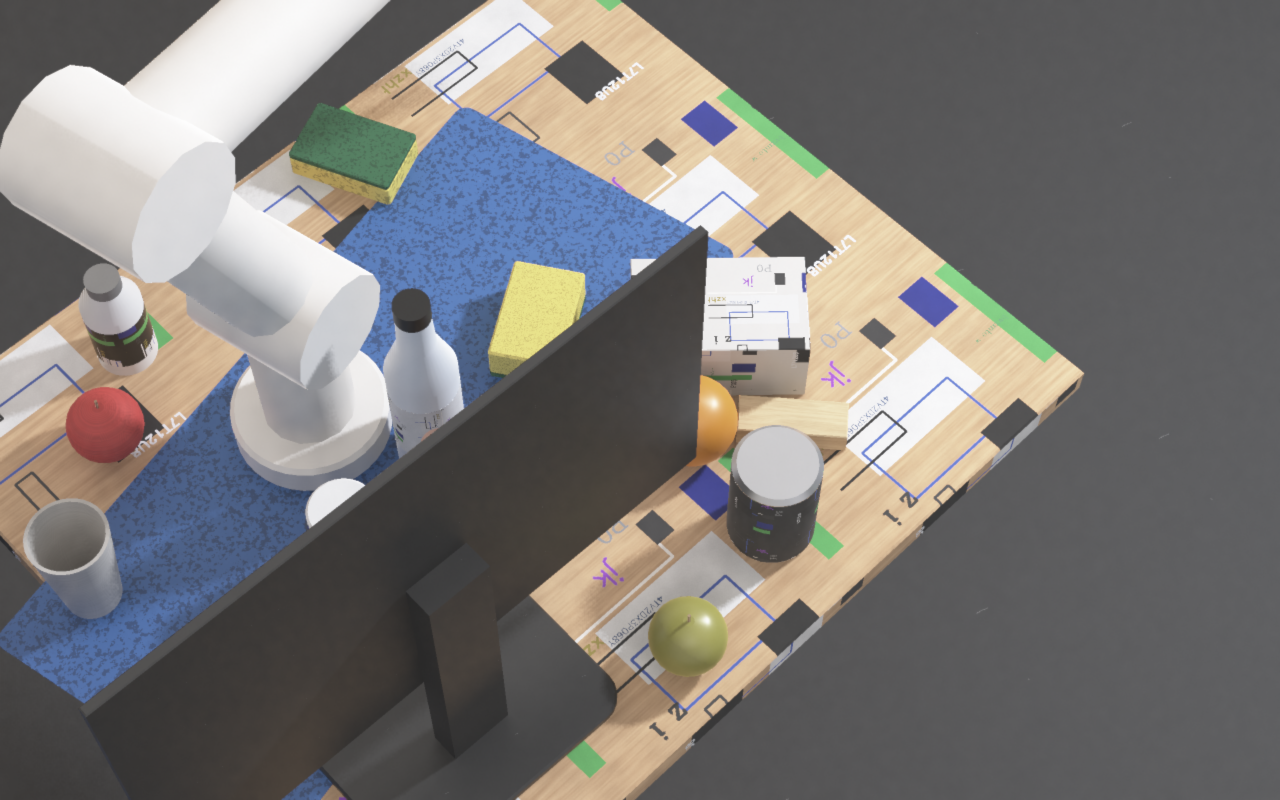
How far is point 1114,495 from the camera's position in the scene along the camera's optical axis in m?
2.85

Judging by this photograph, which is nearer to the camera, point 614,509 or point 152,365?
point 614,509

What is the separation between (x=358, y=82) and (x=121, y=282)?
1.36 meters

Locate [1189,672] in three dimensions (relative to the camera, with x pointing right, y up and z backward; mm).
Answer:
(672, -333, -2731)

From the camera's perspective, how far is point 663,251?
201.1 cm

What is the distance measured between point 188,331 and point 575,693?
490 millimetres

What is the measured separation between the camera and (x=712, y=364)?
74.41 inches

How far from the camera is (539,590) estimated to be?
1.84 meters

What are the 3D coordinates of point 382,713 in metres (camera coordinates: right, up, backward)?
(-0.191, -0.233, -1.657)

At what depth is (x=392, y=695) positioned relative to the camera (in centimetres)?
164.7

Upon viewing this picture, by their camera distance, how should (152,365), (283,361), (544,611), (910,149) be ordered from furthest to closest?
1. (910,149)
2. (152,365)
3. (544,611)
4. (283,361)

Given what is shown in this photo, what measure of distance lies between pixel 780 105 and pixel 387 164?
123.7cm

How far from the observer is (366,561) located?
1.46 metres

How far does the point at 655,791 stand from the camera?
265.1 cm

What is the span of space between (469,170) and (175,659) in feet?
2.63

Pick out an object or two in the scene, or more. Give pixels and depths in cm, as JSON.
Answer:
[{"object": "can", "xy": [774, 493], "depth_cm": 176.5}, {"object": "monitor", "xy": [430, 589], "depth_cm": 153.4}]

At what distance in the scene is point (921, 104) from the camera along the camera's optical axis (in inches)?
124.64

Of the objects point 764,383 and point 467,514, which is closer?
point 467,514
